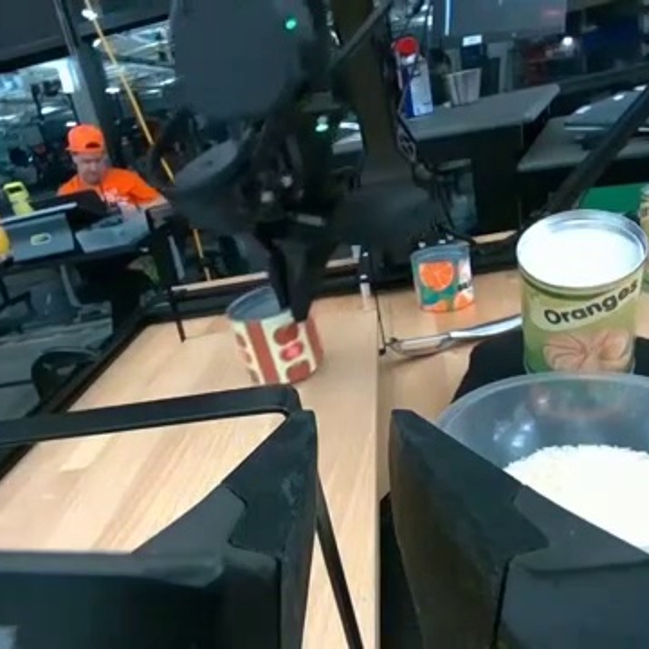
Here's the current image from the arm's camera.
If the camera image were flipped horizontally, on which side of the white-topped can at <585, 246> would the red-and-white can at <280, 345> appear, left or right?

Right.

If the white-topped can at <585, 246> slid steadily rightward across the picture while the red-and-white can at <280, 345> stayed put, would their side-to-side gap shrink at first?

No.

